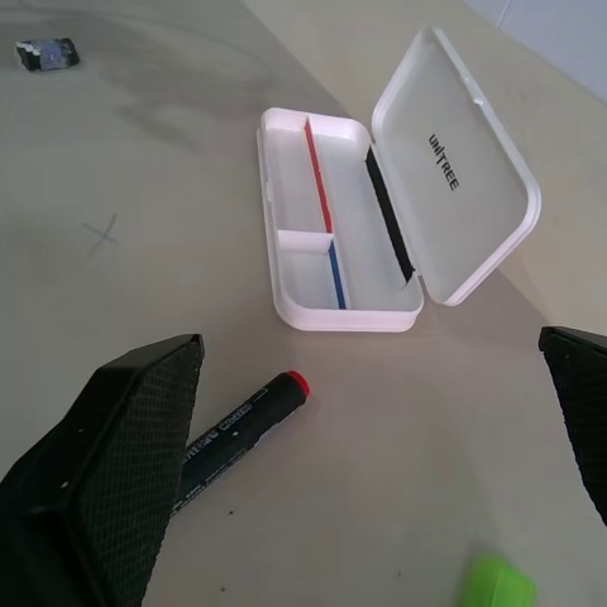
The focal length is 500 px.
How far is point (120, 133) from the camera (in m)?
0.346
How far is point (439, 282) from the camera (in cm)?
29.1
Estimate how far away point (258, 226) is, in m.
0.318
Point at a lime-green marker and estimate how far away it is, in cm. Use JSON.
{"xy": [495, 584], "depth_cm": 20.3}
